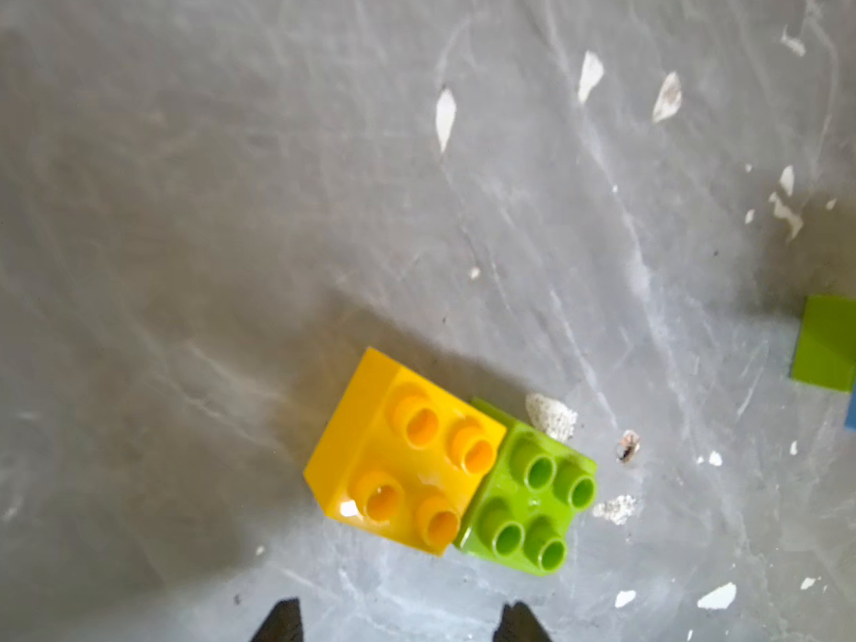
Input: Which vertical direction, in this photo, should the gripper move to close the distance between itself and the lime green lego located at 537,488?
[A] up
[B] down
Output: [A] up
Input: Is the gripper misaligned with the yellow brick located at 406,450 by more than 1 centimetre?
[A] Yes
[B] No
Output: [A] Yes
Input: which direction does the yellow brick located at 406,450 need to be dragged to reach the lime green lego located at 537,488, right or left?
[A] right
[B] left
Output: [A] right
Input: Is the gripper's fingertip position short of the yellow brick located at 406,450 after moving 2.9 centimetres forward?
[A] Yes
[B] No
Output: [B] No
